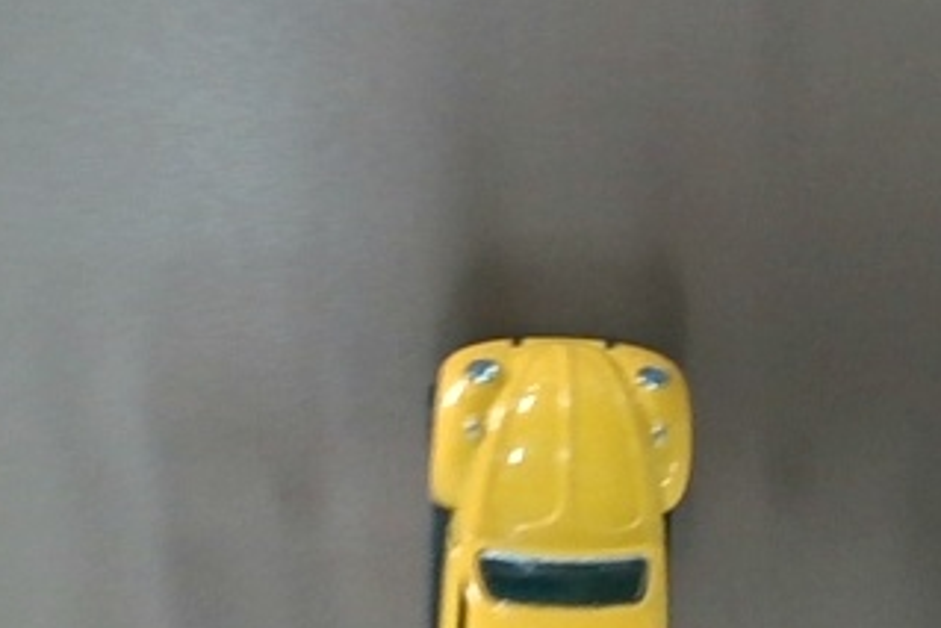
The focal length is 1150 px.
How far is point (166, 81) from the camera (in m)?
0.214
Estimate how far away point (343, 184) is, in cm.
21.8
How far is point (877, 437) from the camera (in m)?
0.232
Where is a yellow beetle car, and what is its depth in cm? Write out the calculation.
Location: (558, 431)
Edge pixels: (431, 615), (664, 620)
Size in the image = √((664 - 431)² + (620 - 615)²) = 233 px
True size ≈ 4.1 cm
Depth = focal length × true size / size in the image = 1150 × 4.1 / 233 = 20.2 cm
